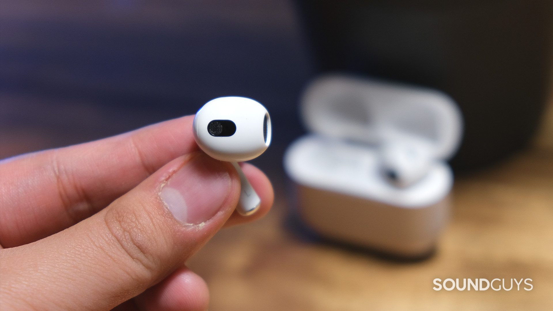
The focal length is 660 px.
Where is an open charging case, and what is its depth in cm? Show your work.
Position in the image: (357, 162)
Edges: (349, 76), (400, 255)
Size in pixels = sqrt((400 - 349)**2 + (255 - 76)**2) = 186 px
Actual size ~ 6.4 cm
Depth = focal length * actual size / size in pixels = 660 * 6.4 / 186 = 22.7 cm
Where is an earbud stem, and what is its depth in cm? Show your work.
Position in the image: (246, 195)
Edges: (237, 162), (251, 214)
Size in pixels = sqrt((251 - 237)**2 + (214 - 162)**2) = 54 px
Actual size ~ 1.3 cm
Depth = focal length * actual size / size in pixels = 660 * 1.3 / 54 = 15.9 cm
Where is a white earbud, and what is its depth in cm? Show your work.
Position in the image: (234, 138)
Edges: (223, 97), (254, 211)
Size in pixels = sqrt((254 - 223)**2 + (211 - 97)**2) = 118 px
Actual size ~ 2.5 cm
Depth = focal length * actual size / size in pixels = 660 * 2.5 / 118 = 14.0 cm
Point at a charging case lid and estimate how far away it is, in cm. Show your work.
Position in the image: (381, 113)
Edges: (302, 99), (461, 126)
Size in pixels = sqrt((461 - 302)**2 + (126 - 99)**2) = 161 px
Actual size ~ 5.6 cm
Depth = focal length * actual size / size in pixels = 660 * 5.6 / 161 = 23.0 cm
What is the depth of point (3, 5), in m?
0.300
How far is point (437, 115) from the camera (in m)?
0.218
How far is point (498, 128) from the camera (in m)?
0.236
